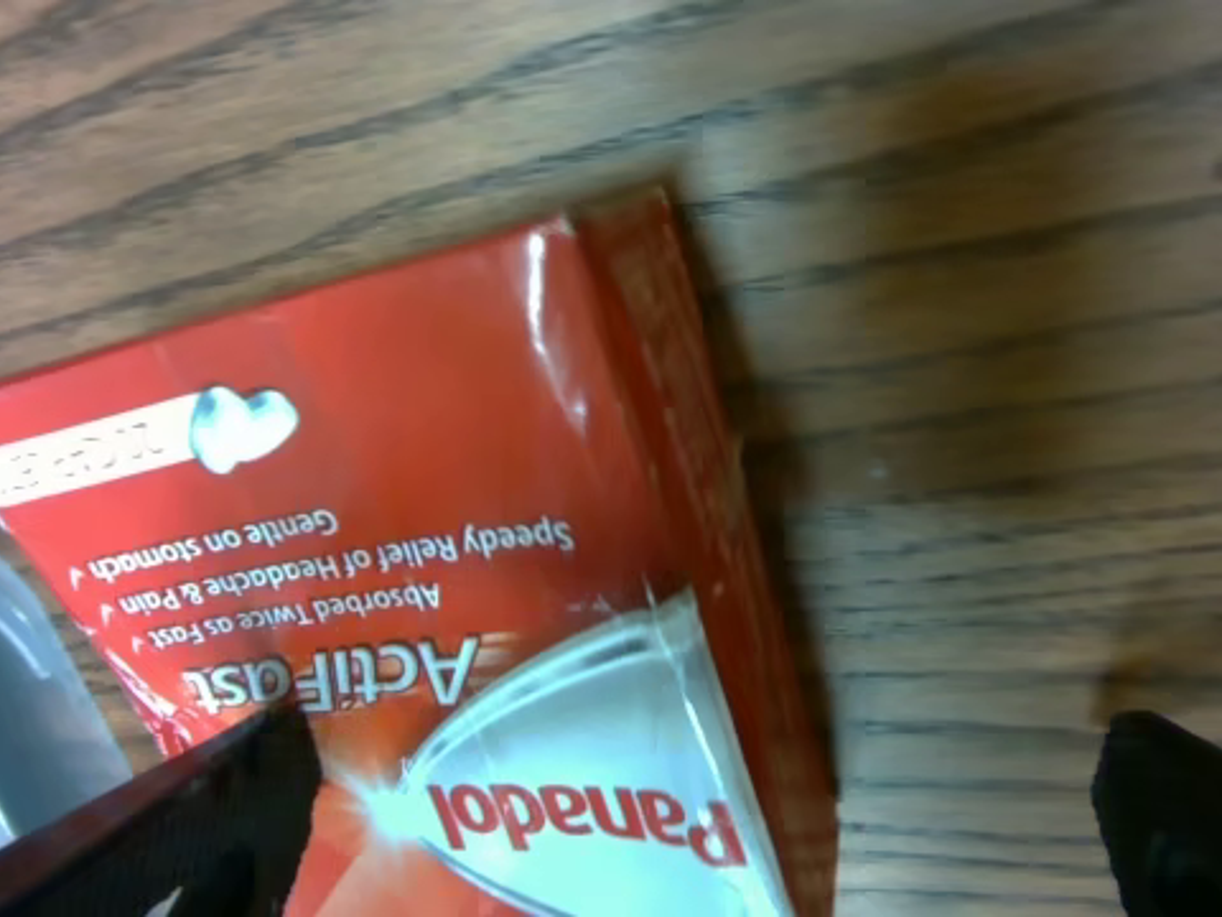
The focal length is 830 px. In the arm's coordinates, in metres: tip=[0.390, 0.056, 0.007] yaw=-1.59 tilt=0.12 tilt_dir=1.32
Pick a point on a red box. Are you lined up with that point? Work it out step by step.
Red box: pixel (365, 500)
Going straight down, the gripper lands at: (693, 758)
Gap right in the picture ≈ -0.034 m
Gap up in the picture ≈ 0.031 m
Picture right, in the arm's axes = (cos(yaw), sin(yaw)) = (cos(-1.59), sin(-1.59)) = (-0.019, -1.000)
Picture up, in the arm's axes = (-sin(yaw), cos(yaw)) = (1.000, -0.019)
Move = gap right × picture right + gap up × picture up = -0.034 × (-0.019, -1.000) + 0.031 × (1.000, -0.019) = (0.032, 0.033) m
New position = tip + move = (0.390, 0.056) + (0.032, 0.033) = (0.422, 0.089) m
Length of the move = √(0.032² + 0.033²) = 0.046 m
Lined up (within 0.02 m)? 0.046 ≥ 0.02, so no
